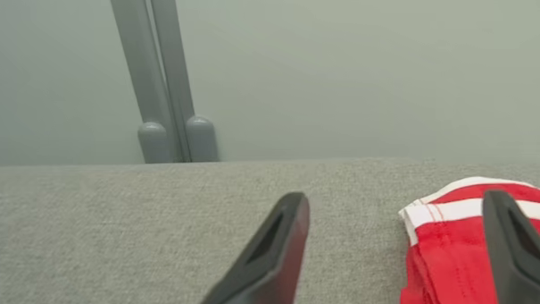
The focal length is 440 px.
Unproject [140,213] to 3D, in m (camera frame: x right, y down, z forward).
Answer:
(-0.077, 0.038, 0.296)

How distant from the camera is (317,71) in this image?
2.021 ft

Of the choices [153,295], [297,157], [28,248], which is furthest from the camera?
[297,157]

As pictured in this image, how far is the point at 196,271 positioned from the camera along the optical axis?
248 millimetres

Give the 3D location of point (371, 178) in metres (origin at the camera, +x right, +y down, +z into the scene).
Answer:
(0.074, 0.019, 0.316)

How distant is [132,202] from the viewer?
0.31 metres

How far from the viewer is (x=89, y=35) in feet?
2.00

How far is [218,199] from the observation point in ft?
1.00

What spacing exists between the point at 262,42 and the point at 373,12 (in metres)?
0.15

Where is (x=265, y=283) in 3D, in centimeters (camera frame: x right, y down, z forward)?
(-0.1, 2.3, 8.0)

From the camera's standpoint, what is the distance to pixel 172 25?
60.2 cm

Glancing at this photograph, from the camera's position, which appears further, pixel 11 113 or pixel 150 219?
pixel 11 113

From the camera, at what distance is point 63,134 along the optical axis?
2.254 ft

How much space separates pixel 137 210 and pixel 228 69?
0.36 meters

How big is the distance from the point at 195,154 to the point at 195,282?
0.47 metres

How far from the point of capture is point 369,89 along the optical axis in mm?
623

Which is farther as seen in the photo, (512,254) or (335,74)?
(335,74)

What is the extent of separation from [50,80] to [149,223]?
0.43m

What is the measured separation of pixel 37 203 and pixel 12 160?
0.46 m

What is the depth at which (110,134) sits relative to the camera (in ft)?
2.25

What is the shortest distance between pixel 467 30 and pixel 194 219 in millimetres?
463

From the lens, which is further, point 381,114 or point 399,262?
point 381,114

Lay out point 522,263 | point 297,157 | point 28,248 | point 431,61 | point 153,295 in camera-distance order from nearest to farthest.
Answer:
point 522,263
point 153,295
point 28,248
point 431,61
point 297,157
